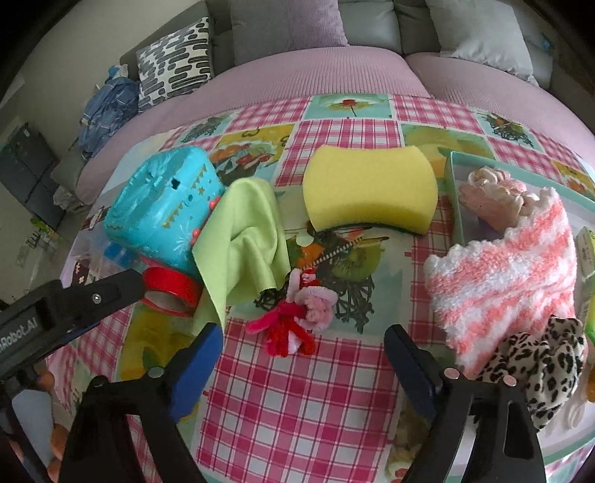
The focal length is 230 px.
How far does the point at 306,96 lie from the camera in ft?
0.96

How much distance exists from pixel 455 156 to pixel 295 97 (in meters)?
0.28

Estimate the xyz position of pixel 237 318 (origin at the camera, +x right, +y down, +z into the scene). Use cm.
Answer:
(-4.6, 4.0, 15.7)

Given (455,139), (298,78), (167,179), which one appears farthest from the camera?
(298,78)

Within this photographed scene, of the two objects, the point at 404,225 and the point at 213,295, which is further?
the point at 404,225

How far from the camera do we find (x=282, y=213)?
190 mm

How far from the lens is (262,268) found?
5.68 inches

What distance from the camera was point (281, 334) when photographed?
0.12 m

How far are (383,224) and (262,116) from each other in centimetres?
25.7

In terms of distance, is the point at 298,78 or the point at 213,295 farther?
the point at 298,78

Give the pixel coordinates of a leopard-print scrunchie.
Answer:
(547, 368)

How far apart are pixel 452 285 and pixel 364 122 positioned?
0.24 meters

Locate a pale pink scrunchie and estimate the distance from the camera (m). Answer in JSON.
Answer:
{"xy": [491, 193], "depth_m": 0.105}

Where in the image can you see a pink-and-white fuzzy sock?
(510,271)

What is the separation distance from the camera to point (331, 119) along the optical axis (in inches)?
9.68

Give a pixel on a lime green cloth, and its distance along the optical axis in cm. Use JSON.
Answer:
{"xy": [242, 238], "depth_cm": 15.2}

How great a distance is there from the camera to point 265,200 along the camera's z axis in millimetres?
164

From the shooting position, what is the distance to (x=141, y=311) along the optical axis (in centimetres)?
18.2

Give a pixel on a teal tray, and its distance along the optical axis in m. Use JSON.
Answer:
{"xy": [451, 175], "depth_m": 0.135}

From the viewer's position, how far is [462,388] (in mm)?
57

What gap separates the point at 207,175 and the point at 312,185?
0.07 metres

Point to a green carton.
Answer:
(588, 253)

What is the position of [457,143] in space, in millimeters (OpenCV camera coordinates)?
(176, -134, 187)
